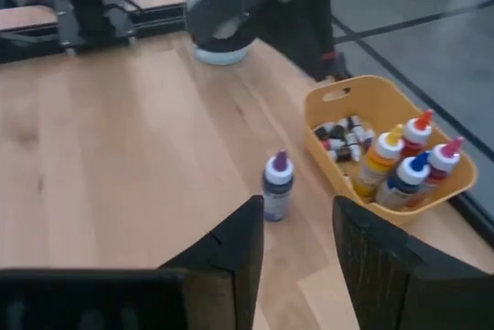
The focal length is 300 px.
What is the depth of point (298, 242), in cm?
35.7
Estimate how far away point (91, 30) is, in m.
0.532
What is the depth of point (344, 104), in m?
0.450
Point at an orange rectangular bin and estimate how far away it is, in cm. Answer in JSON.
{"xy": [375, 101], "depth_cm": 45.2}
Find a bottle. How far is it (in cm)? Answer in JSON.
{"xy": [277, 174], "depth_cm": 30.1}
